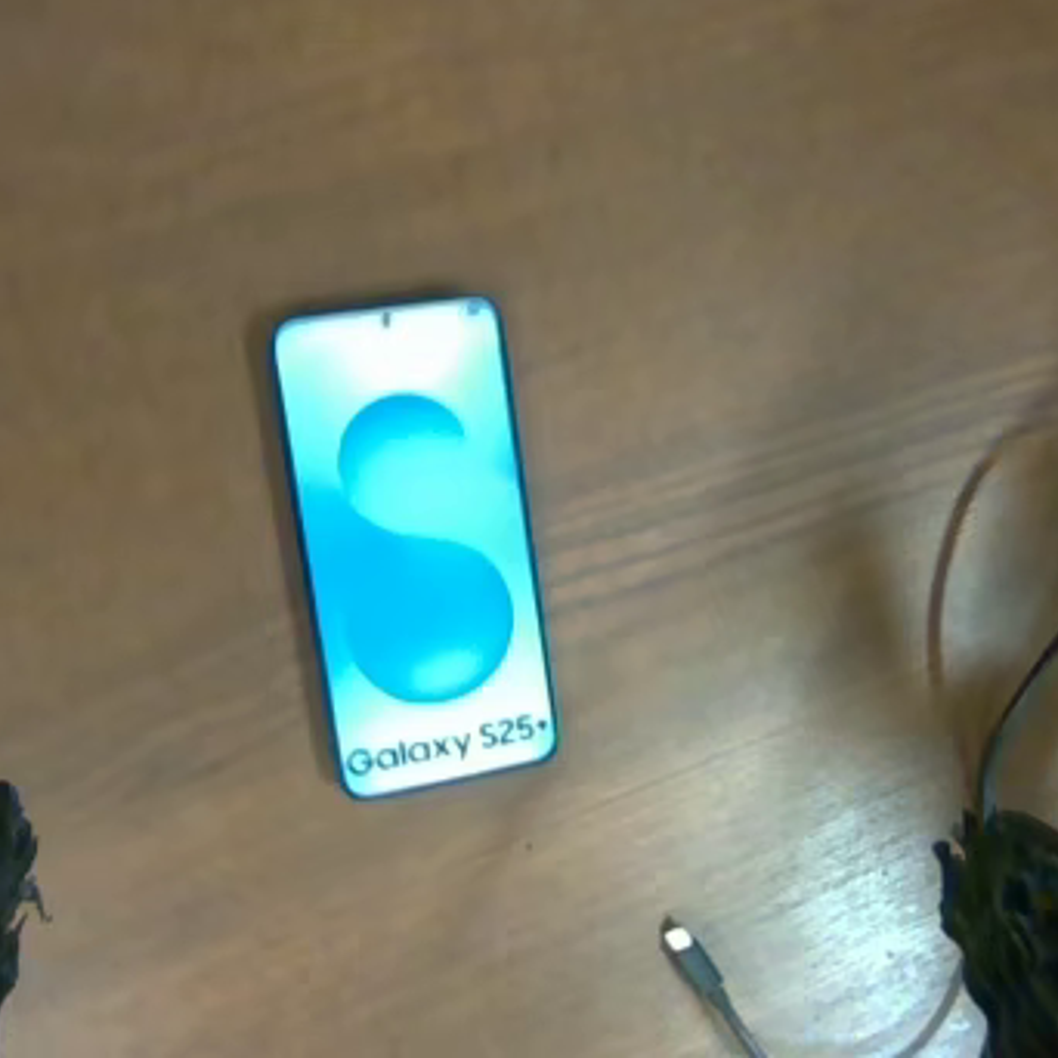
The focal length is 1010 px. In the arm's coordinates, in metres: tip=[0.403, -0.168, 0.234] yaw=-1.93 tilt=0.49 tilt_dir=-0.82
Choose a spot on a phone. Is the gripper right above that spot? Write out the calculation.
Phone: pixel (388, 372)
Spot straight below the gripper: (338, 593)
Gap right in the image ≈ 0.015 m
Gap up in the image ≈ 0.071 m
Image right, in the arm's axes = (cos(yaw), sin(yaw)) = (cos(-1.93), sin(-1.93)) = (-0.352, -0.936)
Image up, in the arm's axes = (-sin(yaw), cos(yaw)) = (0.936, -0.352)
Move = gap right * image right + gap up * image up = 0.015 * (-0.352, -0.936) + 0.071 * (0.936, -0.352) = (0.061, -0.039) m
Target = tip + move = (0.403, -0.168) + (0.061, -0.039) = (0.464, -0.207) m
Distance to move = sqrt(0.061^2 + (-0.039)^2) = 0.072 m
Lined up (within 0.02 m)? 0.072 >= 0.02, so no
